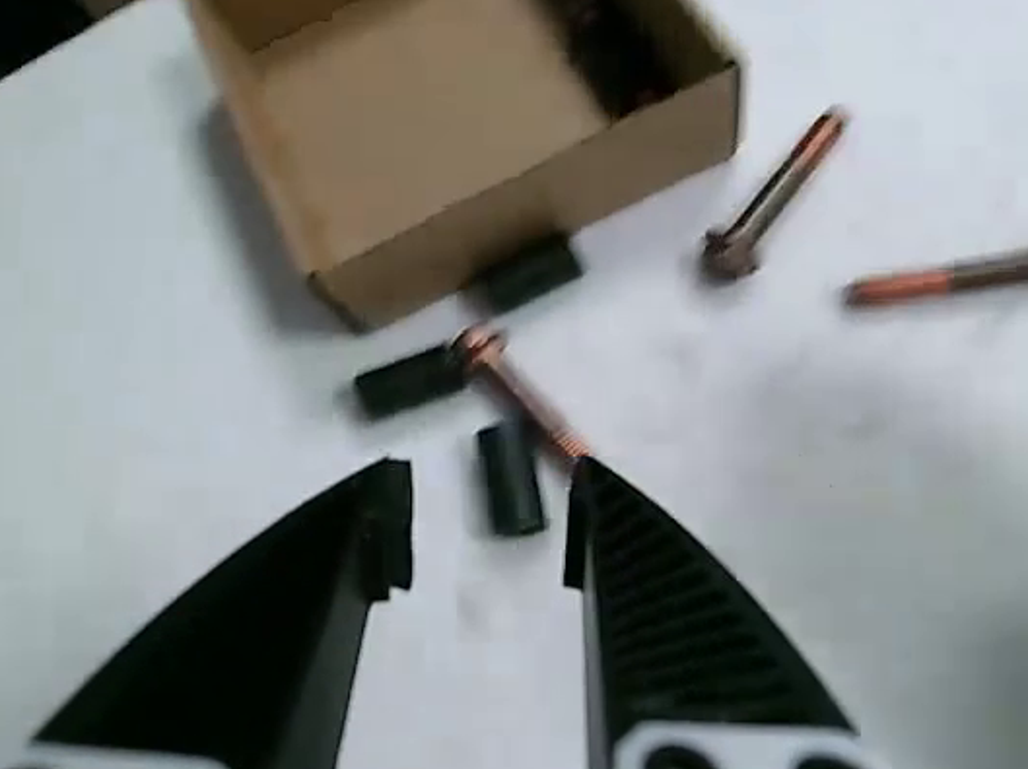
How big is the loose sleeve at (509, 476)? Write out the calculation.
True size ≈ 3.6 cm
Edges: (500, 423), (520, 535)
Size in pixels = √((520 − 500)² + (535 − 423)²) = 114 px
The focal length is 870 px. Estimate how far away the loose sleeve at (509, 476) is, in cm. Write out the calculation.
Depth = focal length × true size / size in pixels = 870 × 3.6 / 114 = 27.5 cm
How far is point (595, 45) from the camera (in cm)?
32.8
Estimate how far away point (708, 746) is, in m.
0.078
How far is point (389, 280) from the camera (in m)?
0.286
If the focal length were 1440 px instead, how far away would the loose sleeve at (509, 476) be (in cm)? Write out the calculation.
Depth = focal length × true size / size in pixels = 1440 × 3.6 / 114 = 45.5 cm
